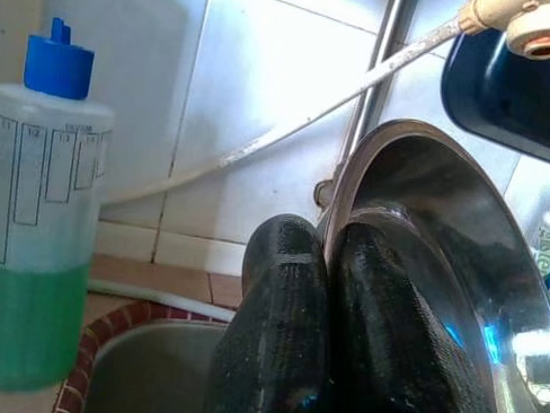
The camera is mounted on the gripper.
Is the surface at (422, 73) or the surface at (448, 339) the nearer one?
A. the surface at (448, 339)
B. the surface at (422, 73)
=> A
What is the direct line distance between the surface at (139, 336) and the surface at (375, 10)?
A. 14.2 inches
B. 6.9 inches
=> A
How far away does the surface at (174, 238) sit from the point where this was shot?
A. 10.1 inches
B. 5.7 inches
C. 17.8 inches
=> C
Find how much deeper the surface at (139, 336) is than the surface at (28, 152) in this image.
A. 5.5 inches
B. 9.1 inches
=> A
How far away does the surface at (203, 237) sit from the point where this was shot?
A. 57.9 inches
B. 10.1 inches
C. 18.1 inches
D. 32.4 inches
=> C
